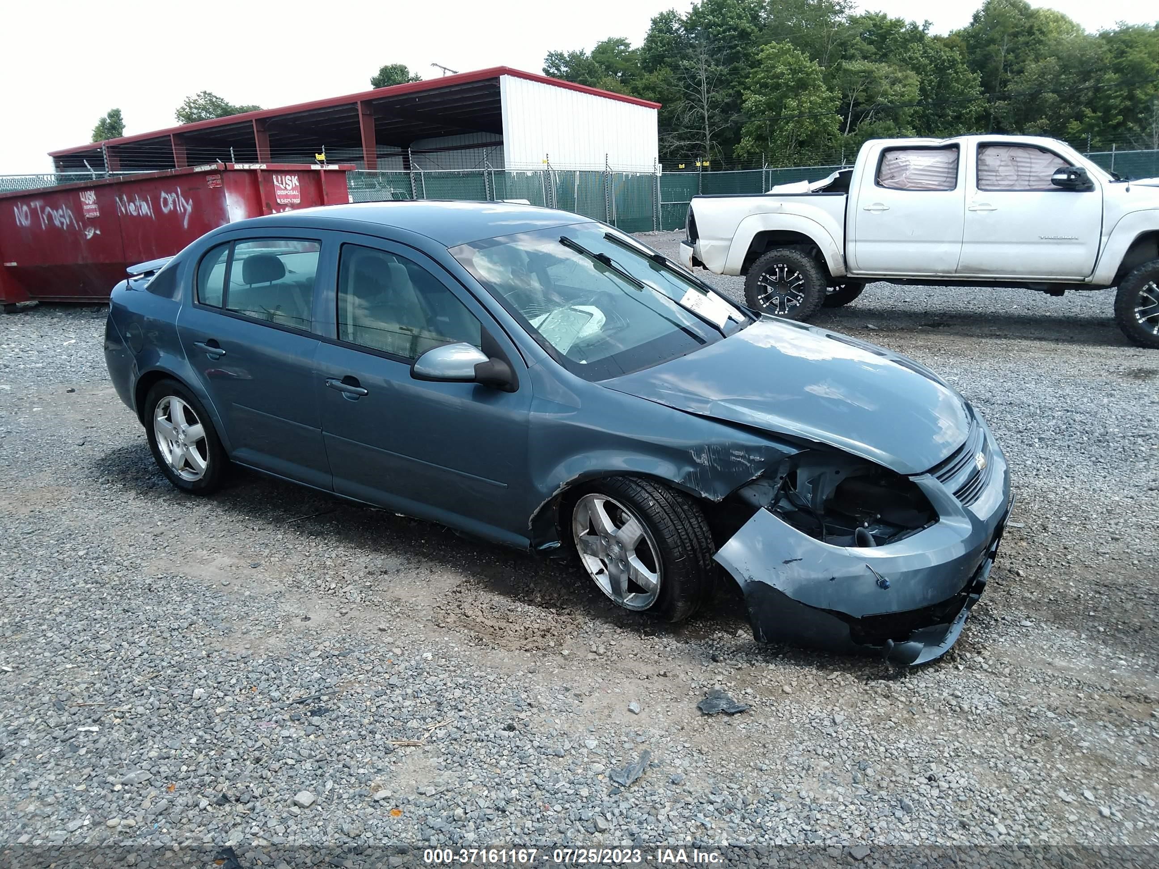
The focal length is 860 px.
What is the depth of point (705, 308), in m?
4.39
